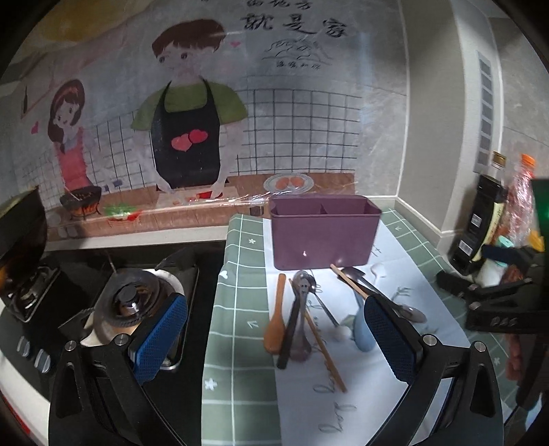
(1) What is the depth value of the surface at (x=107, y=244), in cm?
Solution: Somewhere near 44 centimeters.
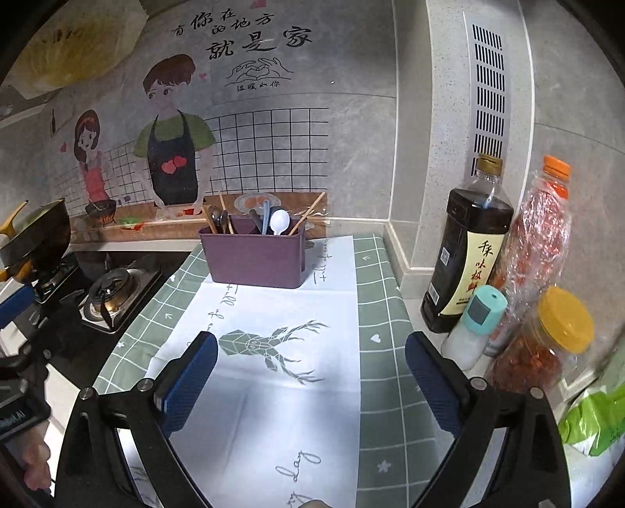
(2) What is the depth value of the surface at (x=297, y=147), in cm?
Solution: Somewhere near 48 centimeters.
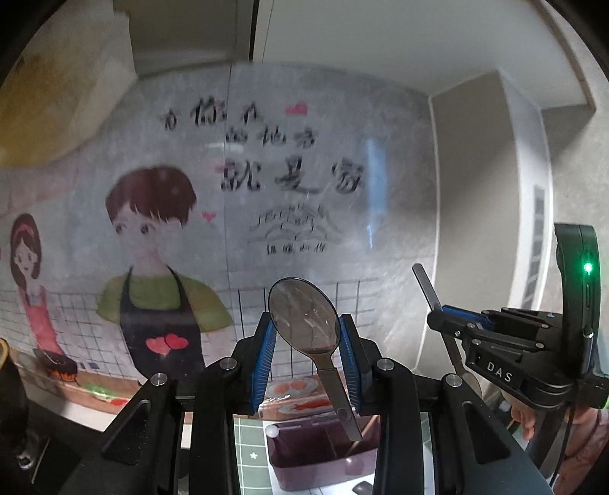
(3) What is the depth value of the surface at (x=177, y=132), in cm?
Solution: Somewhere near 28 centimeters.
